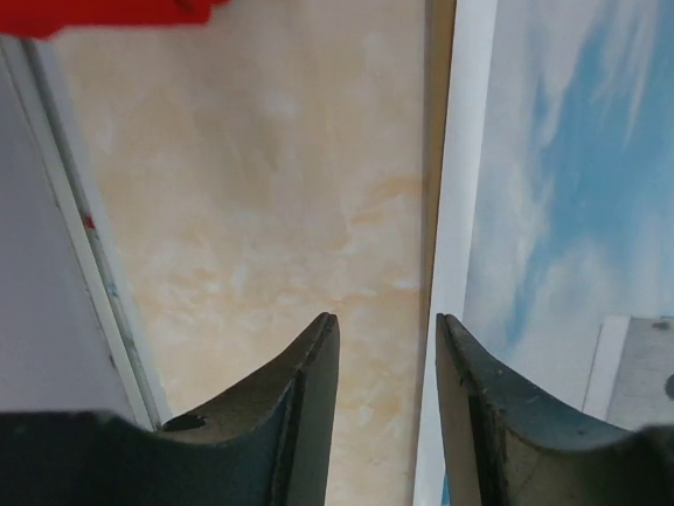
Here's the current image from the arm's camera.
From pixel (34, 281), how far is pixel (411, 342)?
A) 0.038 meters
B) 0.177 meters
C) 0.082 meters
B) 0.177 meters

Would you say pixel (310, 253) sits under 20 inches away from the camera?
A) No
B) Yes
B) Yes

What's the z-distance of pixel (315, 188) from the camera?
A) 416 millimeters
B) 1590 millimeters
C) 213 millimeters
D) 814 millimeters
C) 213 millimeters

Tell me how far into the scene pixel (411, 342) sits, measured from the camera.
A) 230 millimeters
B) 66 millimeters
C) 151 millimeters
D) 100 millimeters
A) 230 millimeters

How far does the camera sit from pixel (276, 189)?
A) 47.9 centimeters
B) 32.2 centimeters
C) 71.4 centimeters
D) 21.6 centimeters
D) 21.6 centimeters

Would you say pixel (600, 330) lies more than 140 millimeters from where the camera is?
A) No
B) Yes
B) Yes

